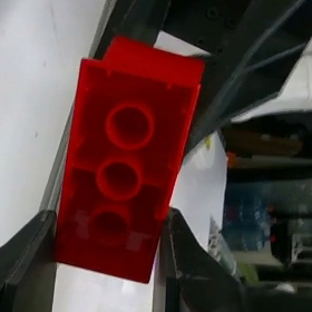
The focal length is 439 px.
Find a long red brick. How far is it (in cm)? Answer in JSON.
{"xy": [131, 165], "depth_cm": 11.9}
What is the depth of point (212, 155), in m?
1.00
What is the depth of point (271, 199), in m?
4.40
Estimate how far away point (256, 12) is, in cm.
14.7
